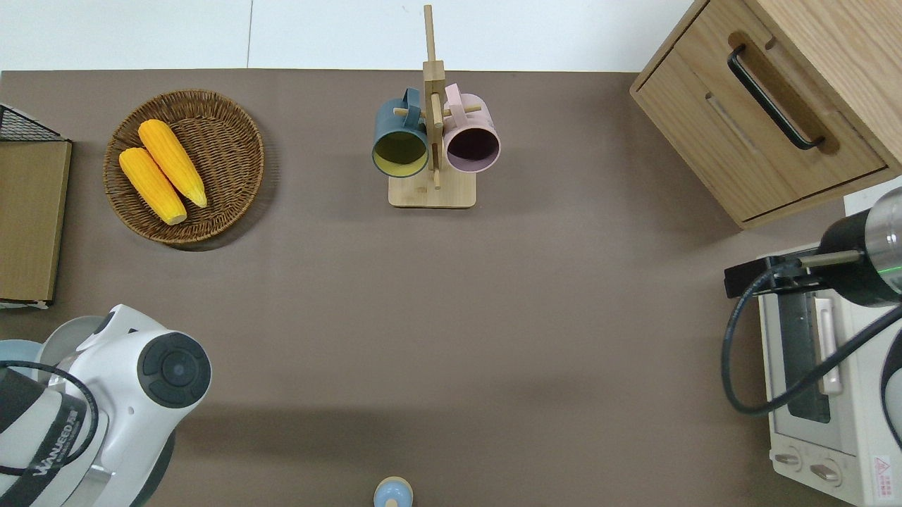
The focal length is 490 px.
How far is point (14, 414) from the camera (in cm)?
36.5
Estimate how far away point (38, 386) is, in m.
0.399
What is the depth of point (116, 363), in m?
0.424
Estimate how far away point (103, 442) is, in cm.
40.7
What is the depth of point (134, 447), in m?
0.413
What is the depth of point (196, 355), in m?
0.459
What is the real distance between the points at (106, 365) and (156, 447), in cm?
8.4
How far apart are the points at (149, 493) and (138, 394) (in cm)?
9.9
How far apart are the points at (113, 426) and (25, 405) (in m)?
0.064
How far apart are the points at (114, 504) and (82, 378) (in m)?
0.124
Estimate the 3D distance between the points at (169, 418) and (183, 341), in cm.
6.8
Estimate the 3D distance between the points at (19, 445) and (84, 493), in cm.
6.3
